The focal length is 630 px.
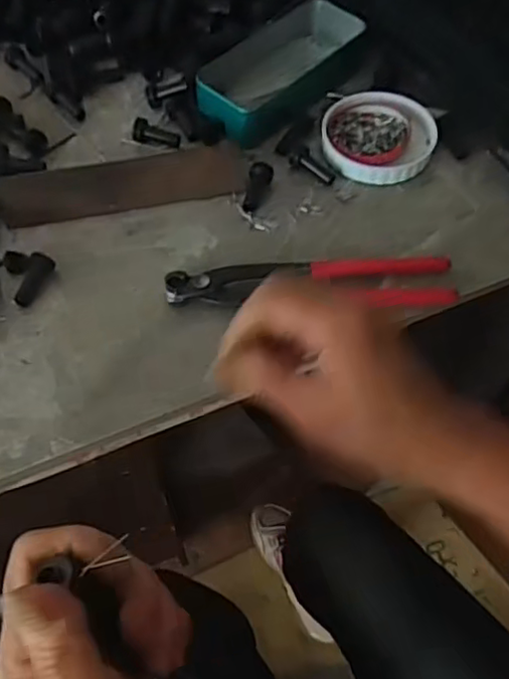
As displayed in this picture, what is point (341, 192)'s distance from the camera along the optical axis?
0.513 meters

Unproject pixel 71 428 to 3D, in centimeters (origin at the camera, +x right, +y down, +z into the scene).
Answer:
(-11.5, 5.6, 39.1)

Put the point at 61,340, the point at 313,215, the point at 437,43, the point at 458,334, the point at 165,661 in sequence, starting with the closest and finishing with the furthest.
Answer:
the point at 165,661
the point at 61,340
the point at 313,215
the point at 437,43
the point at 458,334

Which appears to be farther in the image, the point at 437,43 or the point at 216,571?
the point at 216,571

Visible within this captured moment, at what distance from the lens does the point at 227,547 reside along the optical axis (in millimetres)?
1096

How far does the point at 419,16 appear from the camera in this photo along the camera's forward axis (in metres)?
0.573

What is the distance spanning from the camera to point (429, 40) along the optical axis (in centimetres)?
56.2

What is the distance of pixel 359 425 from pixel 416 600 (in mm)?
281

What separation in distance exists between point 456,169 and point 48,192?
32.4 centimetres

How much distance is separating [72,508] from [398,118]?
19.10 inches

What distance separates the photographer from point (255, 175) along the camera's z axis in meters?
0.510

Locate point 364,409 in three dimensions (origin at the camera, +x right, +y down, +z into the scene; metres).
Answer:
(0.048, 0.031, 0.276)

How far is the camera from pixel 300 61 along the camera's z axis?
0.619 meters

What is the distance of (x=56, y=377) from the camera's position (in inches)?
16.32

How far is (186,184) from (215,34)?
0.178 meters

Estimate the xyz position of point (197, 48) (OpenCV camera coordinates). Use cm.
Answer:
(-5.2, -25.8, 60.0)

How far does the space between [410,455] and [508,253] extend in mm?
260

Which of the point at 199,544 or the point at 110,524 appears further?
the point at 199,544

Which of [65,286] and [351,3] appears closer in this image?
[65,286]

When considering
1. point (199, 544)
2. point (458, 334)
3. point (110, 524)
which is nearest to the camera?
point (110, 524)

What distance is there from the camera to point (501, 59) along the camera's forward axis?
54.2cm

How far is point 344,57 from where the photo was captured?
578 mm

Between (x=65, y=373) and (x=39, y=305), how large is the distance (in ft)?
0.203
